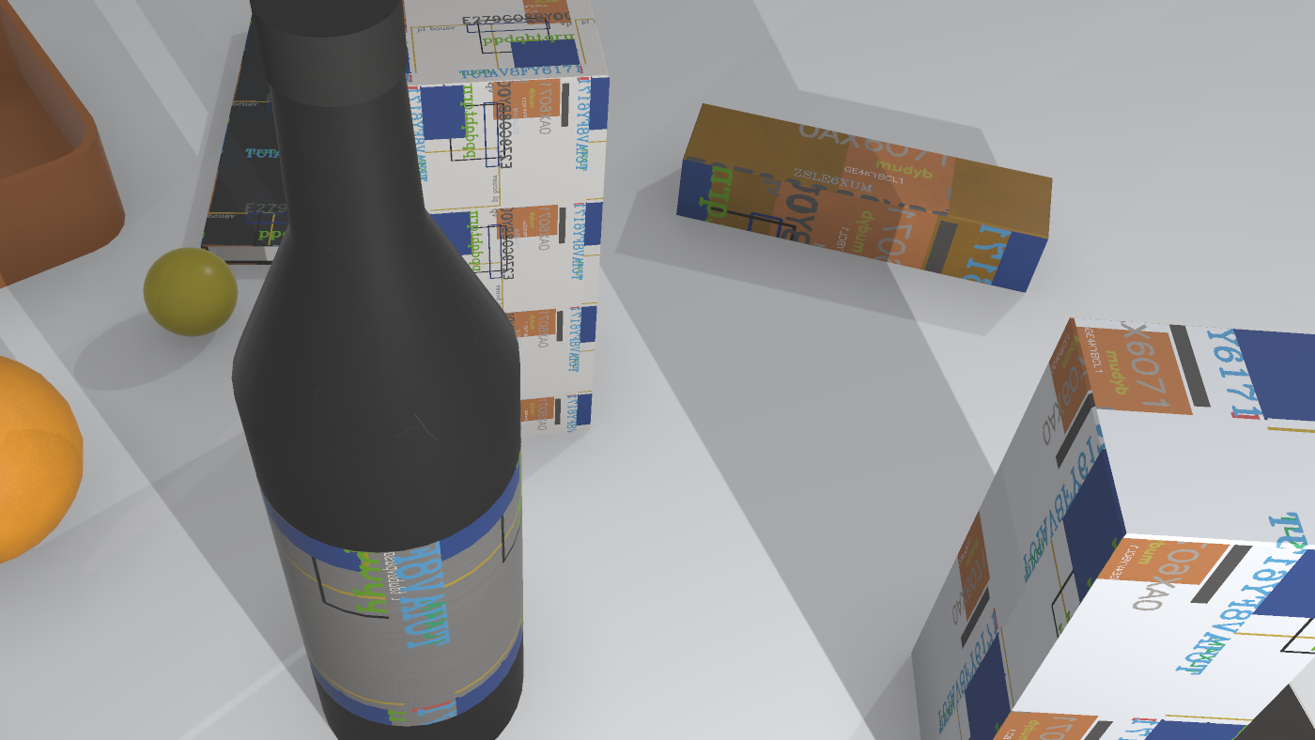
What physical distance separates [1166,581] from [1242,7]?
0.619 metres

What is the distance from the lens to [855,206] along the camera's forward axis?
63.1cm

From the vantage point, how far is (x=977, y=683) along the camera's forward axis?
0.424 m

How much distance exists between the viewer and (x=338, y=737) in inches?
18.56

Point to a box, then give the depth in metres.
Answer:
(865,197), 0.626 metres

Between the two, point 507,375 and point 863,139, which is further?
point 863,139

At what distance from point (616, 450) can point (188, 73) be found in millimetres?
339

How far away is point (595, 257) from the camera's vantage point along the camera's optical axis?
48.8 centimetres

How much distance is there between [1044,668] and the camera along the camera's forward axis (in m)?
0.367

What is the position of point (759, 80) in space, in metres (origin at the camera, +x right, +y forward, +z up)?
(0.058, 0.741, 0.165)

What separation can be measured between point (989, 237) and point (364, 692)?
1.204 ft

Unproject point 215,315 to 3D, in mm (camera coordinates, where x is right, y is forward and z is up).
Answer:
(-194, 571, 24)

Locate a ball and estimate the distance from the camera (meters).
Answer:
(190, 291), 0.561 meters

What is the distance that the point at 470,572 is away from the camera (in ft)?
1.243

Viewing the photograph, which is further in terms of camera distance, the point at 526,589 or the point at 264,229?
the point at 264,229

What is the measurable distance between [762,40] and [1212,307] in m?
0.293

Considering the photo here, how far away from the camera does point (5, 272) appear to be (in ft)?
1.954

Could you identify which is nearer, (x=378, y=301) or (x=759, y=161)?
(x=378, y=301)

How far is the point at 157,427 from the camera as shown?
556 mm
